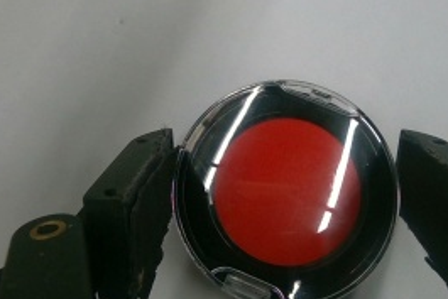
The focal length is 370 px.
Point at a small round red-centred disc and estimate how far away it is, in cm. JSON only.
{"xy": [286, 215], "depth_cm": 8.6}
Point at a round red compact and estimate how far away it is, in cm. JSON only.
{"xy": [286, 181], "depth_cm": 8.8}
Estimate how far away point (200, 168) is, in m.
0.090
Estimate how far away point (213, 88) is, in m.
0.131
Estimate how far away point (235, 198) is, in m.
0.087
